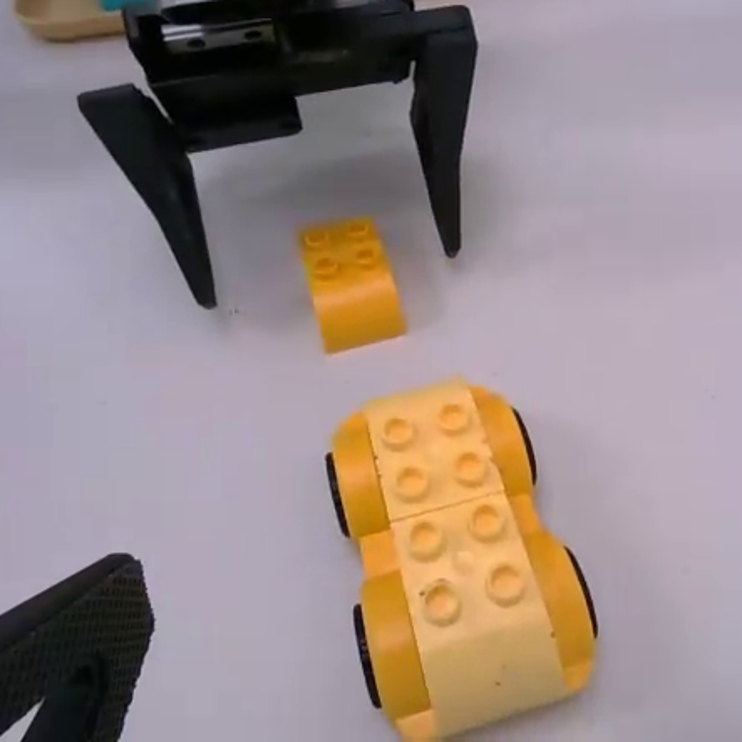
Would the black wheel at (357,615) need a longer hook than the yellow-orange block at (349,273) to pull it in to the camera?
no
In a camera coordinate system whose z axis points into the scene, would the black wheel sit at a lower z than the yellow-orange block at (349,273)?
yes
